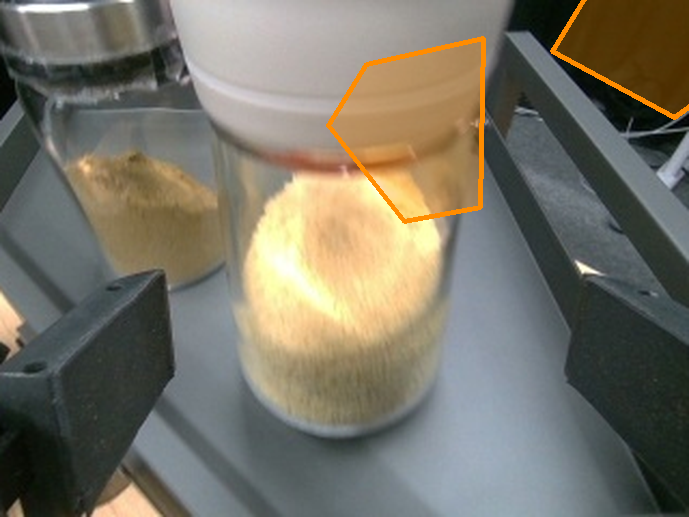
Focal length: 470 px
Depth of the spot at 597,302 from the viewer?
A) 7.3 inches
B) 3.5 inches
B)

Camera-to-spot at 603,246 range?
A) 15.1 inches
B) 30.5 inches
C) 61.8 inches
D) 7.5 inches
C)

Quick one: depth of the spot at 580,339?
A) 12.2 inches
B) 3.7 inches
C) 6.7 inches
B)

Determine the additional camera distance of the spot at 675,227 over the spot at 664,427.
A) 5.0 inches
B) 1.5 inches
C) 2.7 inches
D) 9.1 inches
A)

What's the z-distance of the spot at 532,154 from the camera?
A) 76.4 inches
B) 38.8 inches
A)

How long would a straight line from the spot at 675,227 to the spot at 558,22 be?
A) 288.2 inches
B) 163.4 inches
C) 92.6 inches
C)

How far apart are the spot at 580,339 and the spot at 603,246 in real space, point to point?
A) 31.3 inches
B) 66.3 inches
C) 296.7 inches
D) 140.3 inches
B)

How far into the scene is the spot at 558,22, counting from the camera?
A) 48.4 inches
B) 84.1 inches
B)

